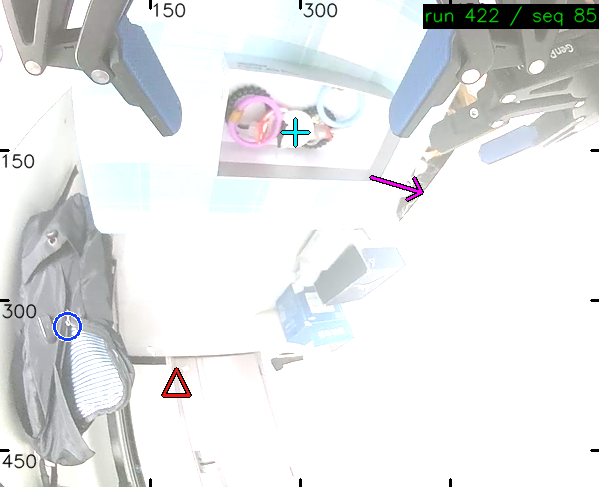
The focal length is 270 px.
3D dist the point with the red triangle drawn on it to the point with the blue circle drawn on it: 2112 mm
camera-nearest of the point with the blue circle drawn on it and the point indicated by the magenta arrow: The point with the blue circle drawn on it
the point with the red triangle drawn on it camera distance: 1944 mm
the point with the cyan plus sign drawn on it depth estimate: 266 mm
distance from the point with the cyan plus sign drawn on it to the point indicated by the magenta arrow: 977 mm
